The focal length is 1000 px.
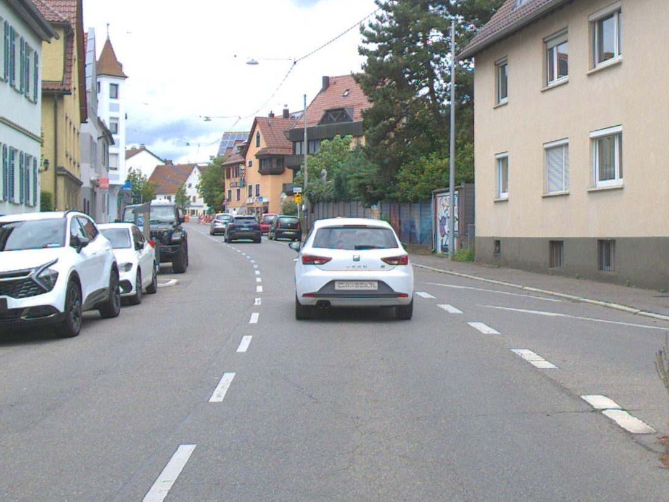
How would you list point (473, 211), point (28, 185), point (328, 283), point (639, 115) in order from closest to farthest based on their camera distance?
point (328, 283), point (639, 115), point (28, 185), point (473, 211)

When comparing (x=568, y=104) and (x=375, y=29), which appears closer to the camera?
(x=568, y=104)

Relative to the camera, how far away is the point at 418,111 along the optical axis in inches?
1562

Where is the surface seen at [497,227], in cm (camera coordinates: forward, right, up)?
(3153, 522, 71)

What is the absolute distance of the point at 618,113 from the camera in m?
23.2

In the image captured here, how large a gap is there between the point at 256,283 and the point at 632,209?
8.85 metres

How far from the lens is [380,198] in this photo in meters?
47.3

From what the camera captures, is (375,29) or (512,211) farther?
(375,29)

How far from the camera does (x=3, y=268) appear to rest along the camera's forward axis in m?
12.7

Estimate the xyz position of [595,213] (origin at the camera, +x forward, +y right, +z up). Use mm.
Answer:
(24446, 6523, 896)

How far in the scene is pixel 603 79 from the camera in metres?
23.9

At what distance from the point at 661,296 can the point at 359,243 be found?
29.0 ft

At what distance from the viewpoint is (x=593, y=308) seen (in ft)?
59.8

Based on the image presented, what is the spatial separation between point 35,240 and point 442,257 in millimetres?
22603

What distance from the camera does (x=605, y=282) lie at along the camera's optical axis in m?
24.1

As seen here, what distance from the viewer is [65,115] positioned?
39.2m

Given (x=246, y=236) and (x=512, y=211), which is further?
(x=246, y=236)

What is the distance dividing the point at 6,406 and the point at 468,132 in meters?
31.6

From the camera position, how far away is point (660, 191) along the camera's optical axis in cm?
2124

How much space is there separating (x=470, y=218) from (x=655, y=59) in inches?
582

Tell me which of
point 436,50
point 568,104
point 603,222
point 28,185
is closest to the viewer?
point 603,222

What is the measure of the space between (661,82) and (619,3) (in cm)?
286

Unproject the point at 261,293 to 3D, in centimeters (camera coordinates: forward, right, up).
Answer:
(2039, -146, -81)
